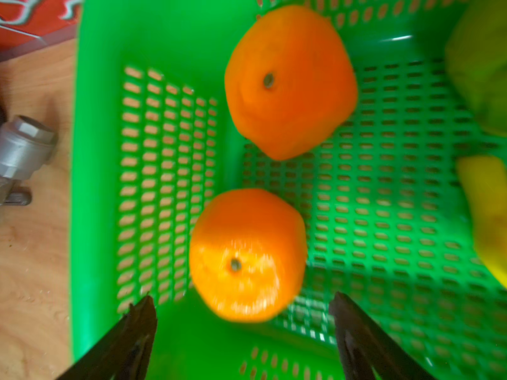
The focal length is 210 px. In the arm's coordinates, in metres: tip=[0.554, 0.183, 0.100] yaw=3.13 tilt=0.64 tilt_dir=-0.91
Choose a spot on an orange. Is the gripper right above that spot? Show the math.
Orange: at (248, 243)
Going straight down, the gripper lands at: (256, 288)
Error right in the picture ≈ -0.003 m
Error up in the picture ≈ 0.022 m
Picture right, in the arm's axes = (cos(yaw), sin(yaw)) = (cos(3.13), sin(3.13)) = (-1.000, 0.012)
Picture up, in the arm's axes = (-sin(yaw), cos(yaw)) = (-0.012, -1.000)
Move = error right * picture right + error up * picture up = -0.003 * (-1.000, 0.012) + 0.022 * (-0.012, -1.000) = (0.003, -0.022) m
Target = tip + move = (0.554, 0.183) + (0.003, -0.022) = (0.557, 0.161) m
Length of the move = sqrt(0.003^2 + (-0.022)^2) = 0.022 m
Lined up (within 0.02 m)? 0.022 >= 0.02, so no
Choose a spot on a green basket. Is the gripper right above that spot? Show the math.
Green basket: at (373, 189)
Going straight down, the gripper lands at: (256, 288)
Error right in the picture ≈ 0.058 m
Error up in the picture ≈ 0.048 m
Picture right, in the arm's axes = (cos(yaw), sin(yaw)) = (cos(3.13), sin(3.13)) = (-1.000, 0.012)
Picture up, in the arm's axes = (-sin(yaw), cos(yaw)) = (-0.012, -1.000)
Move = error right * picture right + error up * picture up = 0.058 * (-1.000, 0.012) + 0.048 * (-0.012, -1.000) = (-0.059, -0.047) m
Target = tip + move = (0.554, 0.183) + (-0.059, -0.047) = (0.495, 0.136) m
Length of the move = sqrt((-0.059)^2 + (-0.047)^2) = 0.075 m
Lined up (within 0.02 m)? 0.075 >= 0.02, so no
